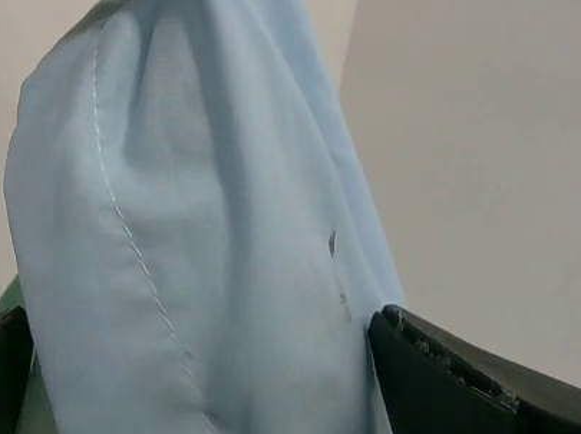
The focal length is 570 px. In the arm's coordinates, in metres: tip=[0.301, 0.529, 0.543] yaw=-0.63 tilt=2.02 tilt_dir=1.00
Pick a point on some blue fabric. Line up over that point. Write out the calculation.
Blue fabric: at (207, 267)
Spot straight below the gripper: (201, 320)
Offset right in the picture: about -0.001 m
Offset up in the picture: about -0.018 m (as if seen from straight overhead; perspective puts the point's pixel above the landing spot)
Picture right, in the arm's axes = (cos(yaw), sin(yaw)) = (cos(-0.63), sin(-0.63)) = (0.808, -0.589)
Picture up, in the arm's axes = (-sin(yaw), cos(yaw)) = (0.589, 0.808)
Move = offset right * picture right + offset up * picture up = -0.001 * (0.808, -0.589) + (-0.018) * (0.589, 0.808) = (-0.011, -0.014) m
Target = tip + move = (0.301, 0.529) + (-0.011, -0.014) = (0.290, 0.515) m
Distance to move = sqrt((-0.011)^2 + (-0.014)^2) = 0.018 m
Already lined up (within 0.02 m)? 0.018 < 0.02, so yes
